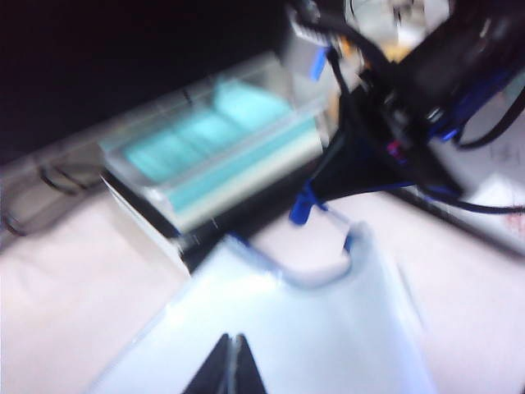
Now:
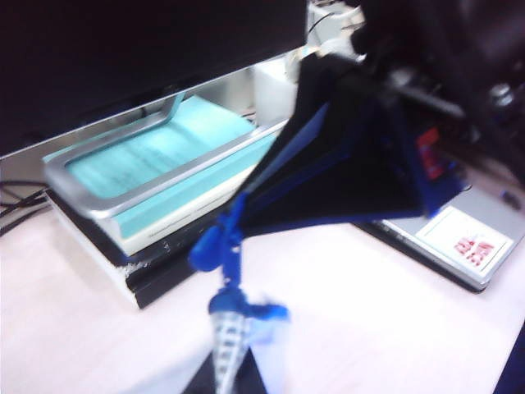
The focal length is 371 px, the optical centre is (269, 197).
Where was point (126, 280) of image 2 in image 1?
[180, 254]
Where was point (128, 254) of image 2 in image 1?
[181, 232]
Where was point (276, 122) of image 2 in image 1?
[314, 105]
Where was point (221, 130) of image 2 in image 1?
[261, 114]
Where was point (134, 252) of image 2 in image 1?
[187, 230]
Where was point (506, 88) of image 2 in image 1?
moved
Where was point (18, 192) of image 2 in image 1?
[75, 176]
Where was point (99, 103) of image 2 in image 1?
[152, 91]
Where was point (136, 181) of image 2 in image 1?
[184, 164]
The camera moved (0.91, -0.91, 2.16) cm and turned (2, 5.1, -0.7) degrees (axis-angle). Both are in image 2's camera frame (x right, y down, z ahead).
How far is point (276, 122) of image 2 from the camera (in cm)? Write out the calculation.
Match in image 1: (314, 105)
Lens distortion: small
Corrected for the turn = (314, 105) rotated by (-2, -5.1, 0.7) degrees = (282, 120)
Parallax in x = 282 - 276 = 6 px, too small to triangulate
Estimated depth ~ 55.3 cm
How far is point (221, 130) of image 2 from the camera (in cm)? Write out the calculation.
Match in image 1: (261, 114)
Lens distortion: small
Corrected for the turn = (261, 114) rotated by (-2, -5.1, 0.7) degrees = (229, 127)
Parallax in x = 229 - 221 = 8 px, too small to triangulate
Estimated depth ~ 53.5 cm
